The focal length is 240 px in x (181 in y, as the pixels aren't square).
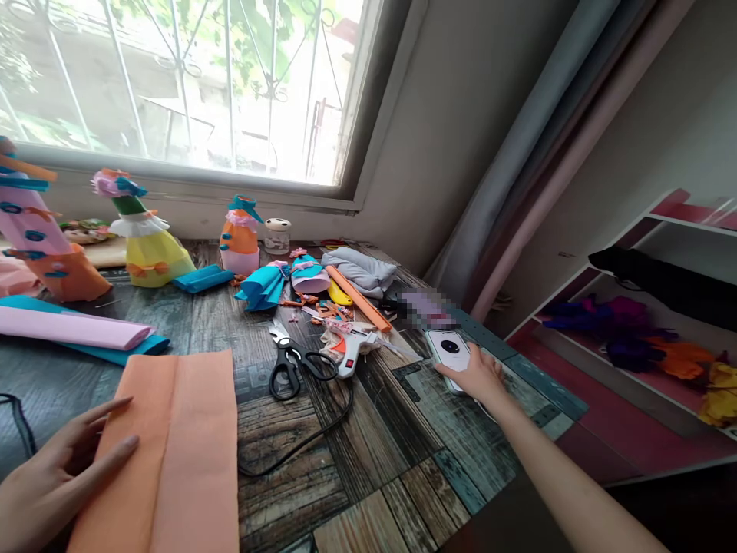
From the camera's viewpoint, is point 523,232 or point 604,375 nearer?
point 523,232

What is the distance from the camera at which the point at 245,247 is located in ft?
1.725

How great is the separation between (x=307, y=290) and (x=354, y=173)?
0.525m

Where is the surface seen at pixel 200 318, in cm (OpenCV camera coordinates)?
(-29.4, 9.7, 42.0)

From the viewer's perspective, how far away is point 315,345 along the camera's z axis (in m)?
0.412

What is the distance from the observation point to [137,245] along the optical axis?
0.414 meters

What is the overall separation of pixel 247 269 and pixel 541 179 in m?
0.925

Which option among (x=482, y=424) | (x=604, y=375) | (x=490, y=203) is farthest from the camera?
(x=604, y=375)

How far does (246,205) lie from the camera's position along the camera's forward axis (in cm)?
47.6

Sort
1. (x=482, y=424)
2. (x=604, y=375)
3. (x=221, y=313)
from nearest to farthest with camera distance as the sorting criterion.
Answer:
1. (x=482, y=424)
2. (x=221, y=313)
3. (x=604, y=375)

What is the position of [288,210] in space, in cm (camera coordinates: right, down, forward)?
(-25.4, -27.8, 75.4)

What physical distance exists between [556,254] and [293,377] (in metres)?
1.242

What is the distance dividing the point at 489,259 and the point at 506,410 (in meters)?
0.743

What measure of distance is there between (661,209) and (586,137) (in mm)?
336

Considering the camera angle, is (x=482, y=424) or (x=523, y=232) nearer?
(x=482, y=424)

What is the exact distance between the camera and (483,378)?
0.363 meters

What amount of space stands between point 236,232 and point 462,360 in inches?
22.10

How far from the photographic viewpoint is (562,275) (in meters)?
1.071

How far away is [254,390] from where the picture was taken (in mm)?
327

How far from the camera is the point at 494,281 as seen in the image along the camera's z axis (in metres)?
0.938

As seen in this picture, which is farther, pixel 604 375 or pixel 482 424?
pixel 604 375

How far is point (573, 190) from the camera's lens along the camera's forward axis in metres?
0.933

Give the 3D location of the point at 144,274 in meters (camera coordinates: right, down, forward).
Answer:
(-0.408, -0.006, 0.435)
